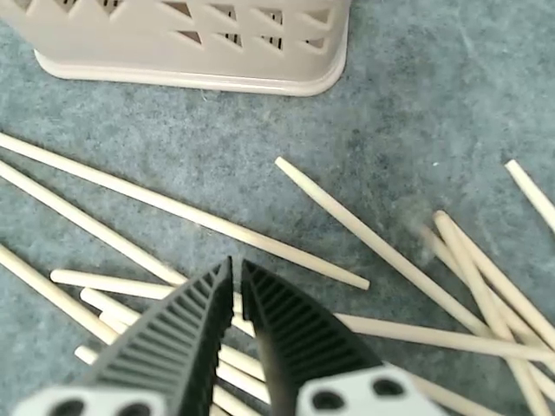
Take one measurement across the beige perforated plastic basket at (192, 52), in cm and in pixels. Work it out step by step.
Actual size ~ 13.4 cm
Edges: (34, 48), (346, 48)
Size in pixels = 346 - 34 = 312 px
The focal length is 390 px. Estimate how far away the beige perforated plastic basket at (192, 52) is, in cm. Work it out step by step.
Depth = focal length * actual size / size in pixels = 390 * 13.4 / 312 = 16.8 cm
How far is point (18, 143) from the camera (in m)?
0.179
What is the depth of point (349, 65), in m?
0.180
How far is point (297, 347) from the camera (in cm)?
8.8
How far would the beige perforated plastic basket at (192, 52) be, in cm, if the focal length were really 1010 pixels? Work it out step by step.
Depth = focal length * actual size / size in pixels = 1010 * 13.4 / 312 = 43.4 cm
